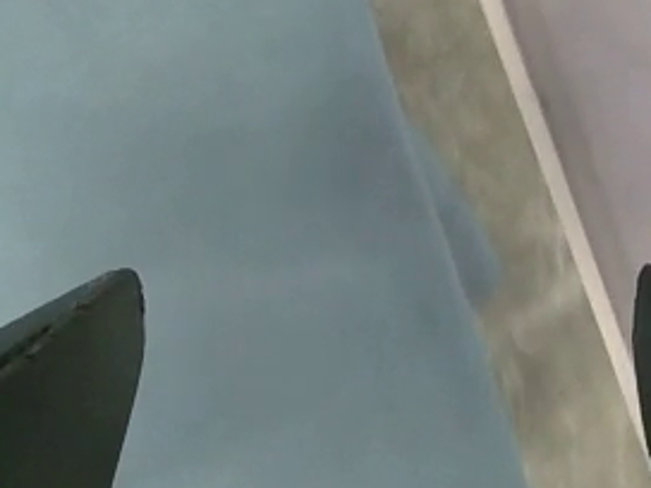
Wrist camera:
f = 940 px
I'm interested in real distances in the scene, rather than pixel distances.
Tell me how far it is between point (32, 94) and point (250, 123). Tell me briefly. Roughly 53 mm in a straight line.
Let me know the depth of point (408, 211). Tell me briefly. Depth: 259 mm.
farther from camera: point (10, 44) or point (532, 257)? Answer in a sentence. It's point (532, 257).
Quick one: depth of point (250, 123)? Answer in a sentence. The depth is 244 mm.
How far into the scene is point (116, 300), counting from the camera? Tell me briefly. Looks like 141 mm.
What depth would a depth sensor at the camera report for point (214, 104)? Tell me briefly. 241 mm from the camera.
How far does point (32, 94) lie from the point of view of this shot? Answer in a sentence. It's 227 mm away.
